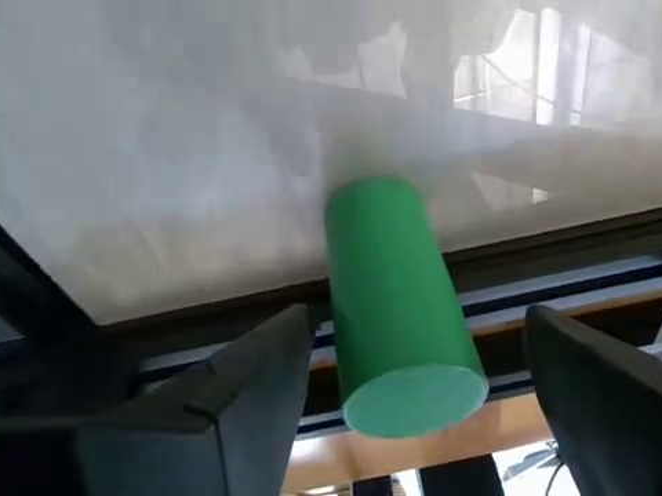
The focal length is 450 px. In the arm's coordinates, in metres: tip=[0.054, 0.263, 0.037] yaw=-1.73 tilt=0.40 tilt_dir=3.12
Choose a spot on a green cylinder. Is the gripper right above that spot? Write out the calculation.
Green cylinder: pixel (389, 310)
Where the gripper would land: (424, 325)
Offset right in the image ≈ -0.008 m
Offset up in the image ≈ 0.009 m
Image right, in the arm's axes = (cos(yaw), sin(yaw)) = (cos(-1.73), sin(-1.73)) = (-0.159, -0.987)
Image up, in the arm's axes = (-sin(yaw), cos(yaw)) = (0.987, -0.159)
Move = offset right × image right + offset up × image up = -0.008 × (-0.159, -0.987) + 0.009 × (0.987, -0.159) = (0.010, 0.006) m
Goal = tip + move = (0.054, 0.263) + (0.010, 0.006) = (0.064, 0.269) m
Length of the move = √(0.010² + 0.006²) = 0.012 m
Lined up (within 0.02 m)? 0.012 < 0.02, so yes
